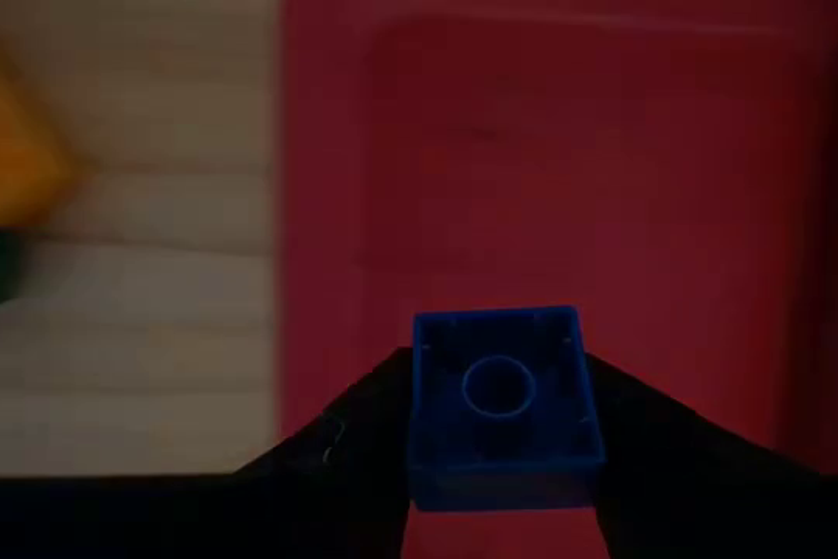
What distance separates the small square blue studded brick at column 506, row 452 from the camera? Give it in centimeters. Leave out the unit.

8.3

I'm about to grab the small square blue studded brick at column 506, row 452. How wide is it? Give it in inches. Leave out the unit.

1.2

